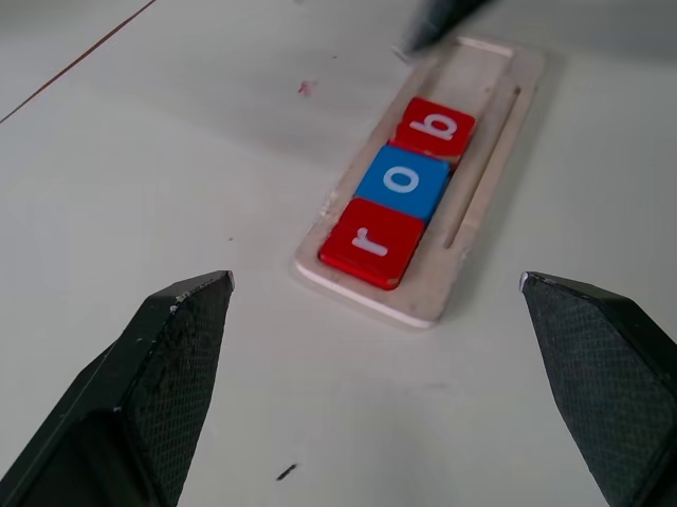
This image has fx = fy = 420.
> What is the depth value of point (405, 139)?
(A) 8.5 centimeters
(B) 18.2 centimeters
B
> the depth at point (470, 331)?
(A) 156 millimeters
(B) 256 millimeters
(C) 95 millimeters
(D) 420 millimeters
A
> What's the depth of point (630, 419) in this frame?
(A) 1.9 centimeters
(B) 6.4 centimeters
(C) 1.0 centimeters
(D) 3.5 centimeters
B
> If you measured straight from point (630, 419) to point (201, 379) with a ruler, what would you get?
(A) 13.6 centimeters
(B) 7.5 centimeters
B
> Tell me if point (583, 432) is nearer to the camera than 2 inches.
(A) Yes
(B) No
B
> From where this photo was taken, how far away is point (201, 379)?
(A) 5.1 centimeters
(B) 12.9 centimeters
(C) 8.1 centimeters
C
